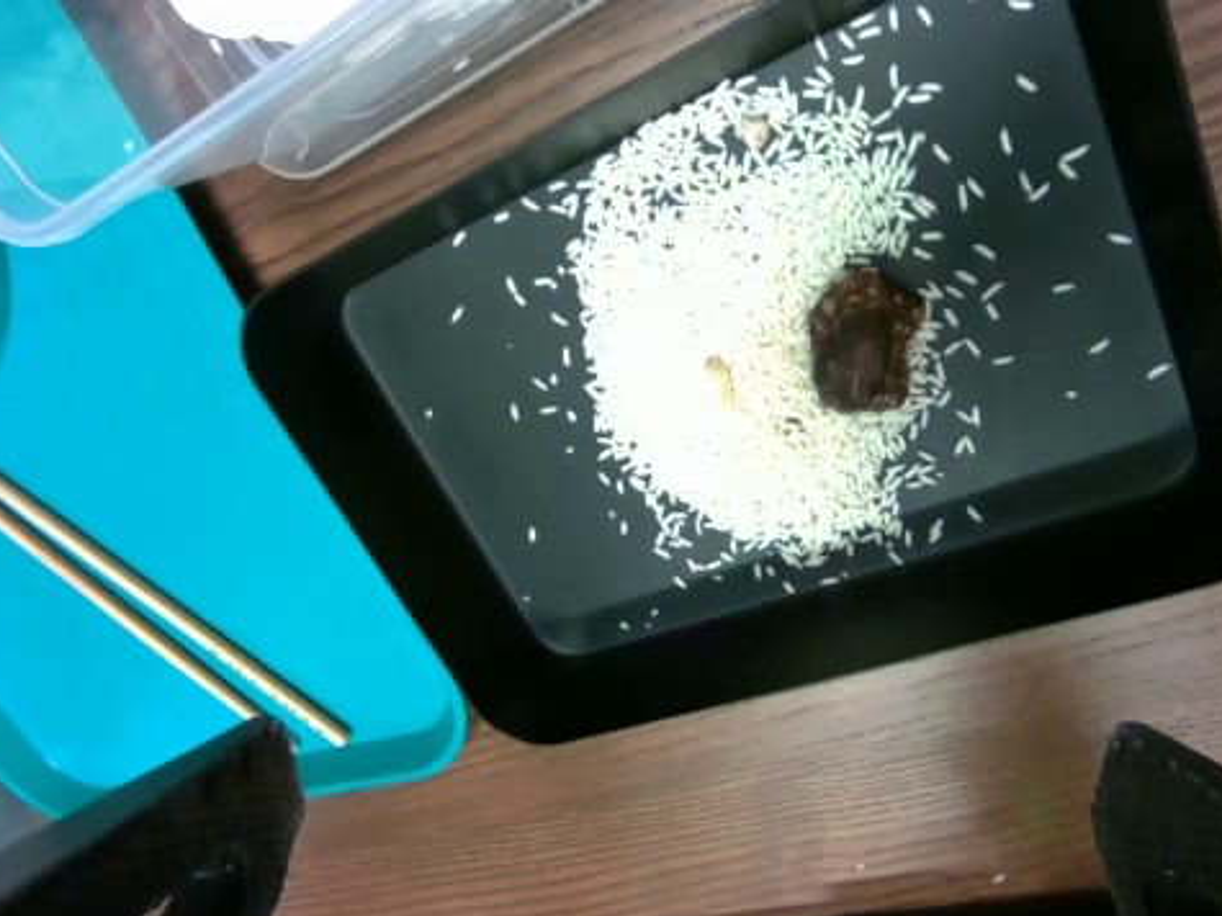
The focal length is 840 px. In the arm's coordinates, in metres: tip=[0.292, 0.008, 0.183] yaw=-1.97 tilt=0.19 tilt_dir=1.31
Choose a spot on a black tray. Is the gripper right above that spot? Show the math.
Black tray: pixel (1125, 490)
Going straight down, the gripper lands at: (807, 317)
Offset right in the image ≈ 0.105 m
Offset up in the image ≈ -0.050 m
Image right, in the arm's axes = (cos(yaw), sin(yaw)) = (cos(-1.97), sin(-1.97)) = (-0.389, -0.921)
Image up, in the arm's axes = (-sin(yaw), cos(yaw)) = (0.921, -0.389)
Move = offset right · image right + offset up · image up = 0.105 · (-0.389, -0.921) + (-0.050) · (0.921, -0.389) = (-0.087, -0.077) m
Goal = tip + move = (0.292, 0.008) + (-0.087, -0.077) = (0.205, -0.069) m
Length of the move = √((-0.087)² + (-0.077)²) = 0.116 m
Lined up (within 0.02 m)? 0.116 ≥ 0.02, so no
